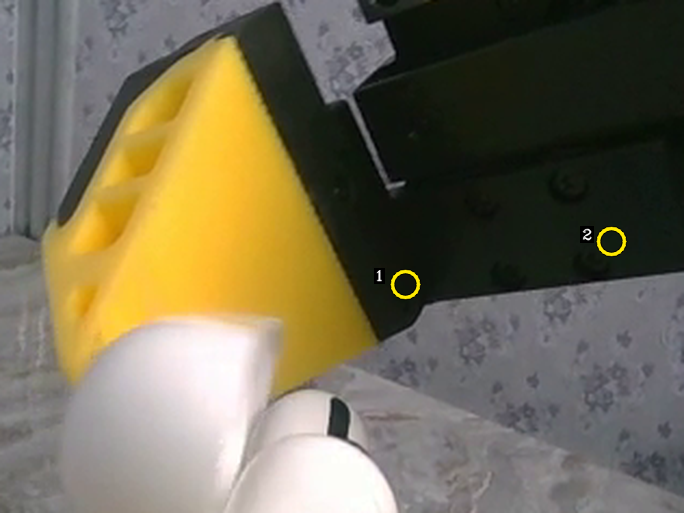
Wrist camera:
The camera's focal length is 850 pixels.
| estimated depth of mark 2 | 14.4 centimetres |
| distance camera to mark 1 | 16.4 centimetres |
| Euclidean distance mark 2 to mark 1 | 3.9 centimetres |
